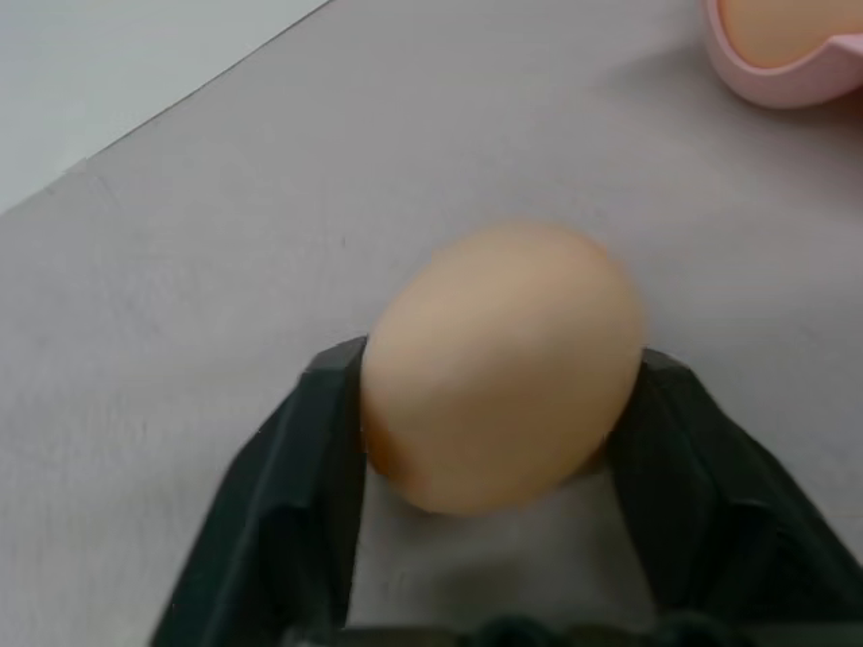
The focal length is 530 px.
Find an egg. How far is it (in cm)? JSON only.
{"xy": [502, 365], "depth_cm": 7.3}
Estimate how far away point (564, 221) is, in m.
0.119
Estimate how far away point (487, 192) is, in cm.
12.6
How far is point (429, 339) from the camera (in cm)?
7.8
